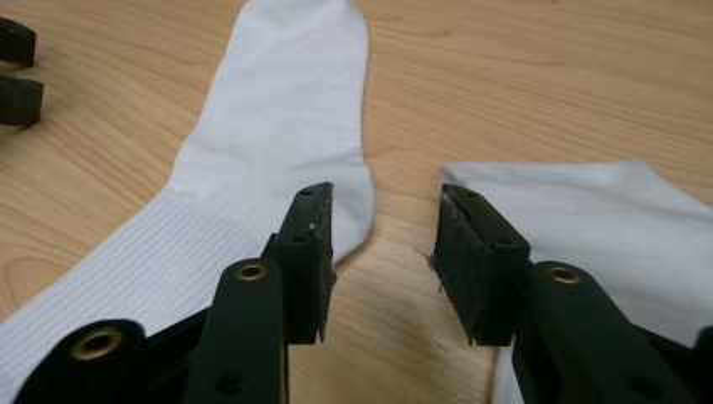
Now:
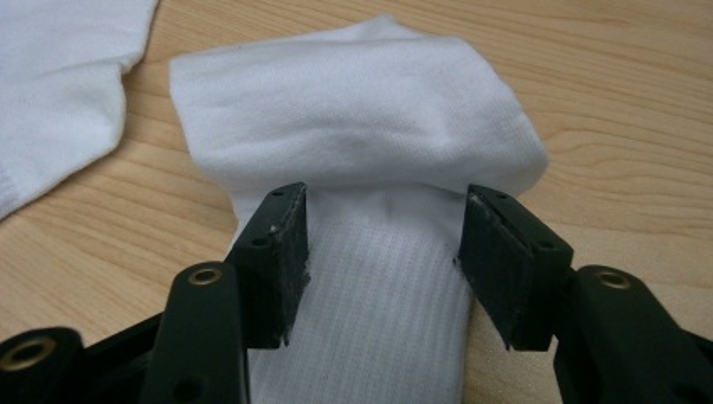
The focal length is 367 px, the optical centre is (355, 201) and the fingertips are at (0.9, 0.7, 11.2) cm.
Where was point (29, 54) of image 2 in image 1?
[269, 147]
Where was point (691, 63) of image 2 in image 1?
out of view
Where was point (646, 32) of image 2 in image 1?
out of view
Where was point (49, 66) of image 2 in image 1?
[292, 160]
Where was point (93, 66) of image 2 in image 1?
[336, 164]
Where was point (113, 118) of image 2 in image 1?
[363, 216]
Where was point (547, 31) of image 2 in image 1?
out of view
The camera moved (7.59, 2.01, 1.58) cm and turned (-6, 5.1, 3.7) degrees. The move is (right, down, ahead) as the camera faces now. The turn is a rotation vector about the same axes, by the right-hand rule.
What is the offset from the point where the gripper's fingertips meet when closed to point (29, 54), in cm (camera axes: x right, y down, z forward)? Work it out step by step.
Match in image 1: (269, 147)
Lens distortion: small
With the camera's turn undone = (269, 147) rotated by (6, -5.1, -3.7) degrees = (227, 112)
Disparity in x = 227 - 29 = 198 px
Pixels from centre = 227 - 355 = -128 px
Depth = (focal length × move right - pixels from centre × move ahead) / disparity = (367 × 7.59 - (-128) × 1.58) / 198 = (2785.53 - (-202.24)) / 198 = 2987.77 / 198 = 15.1 cm
Right of the camera ≈ -13.6 cm
Down from the camera ≈ -6.1 cm
From the fingertips = (right, down, depth) - fingertips = (-13.6, -6.1, 15.1) - (0.9, 0.7, 11.2) = (-14.5, -6.8, 3.9) cm
Between the fingers? no
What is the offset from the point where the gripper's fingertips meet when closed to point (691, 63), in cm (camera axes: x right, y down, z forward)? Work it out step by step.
Match in image 1: out of view, so can't triangulate
Depth by eye ≈ 14.6 cm
Right of the camera ≈ 13.5 cm
Down from the camera ≈ -5.6 cm
From the fingertips = (right, down, depth) - fingertips = (13.5, -5.6, 14.6) - (0.9, 0.7, 11.2) = (12.6, -6.3, 3.4) cm
Between the fingers? no
